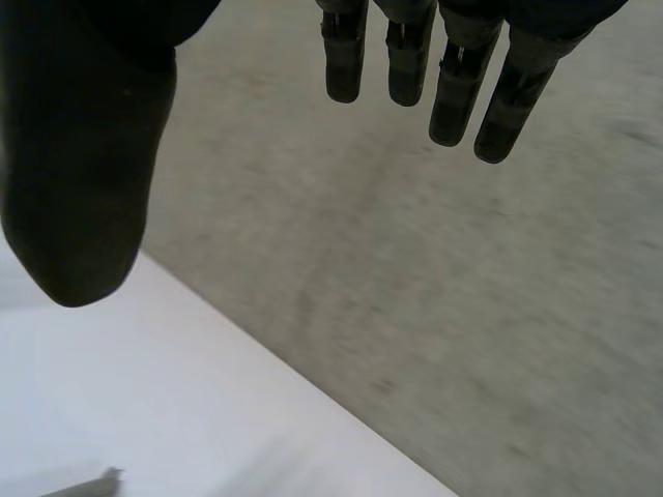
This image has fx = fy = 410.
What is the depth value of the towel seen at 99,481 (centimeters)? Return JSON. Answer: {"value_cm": 34.7}
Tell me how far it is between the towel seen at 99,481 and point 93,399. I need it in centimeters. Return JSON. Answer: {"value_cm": 9.8}
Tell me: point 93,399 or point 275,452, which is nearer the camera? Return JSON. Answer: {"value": "point 93,399"}
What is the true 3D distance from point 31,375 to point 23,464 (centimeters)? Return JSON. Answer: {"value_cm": 10.7}
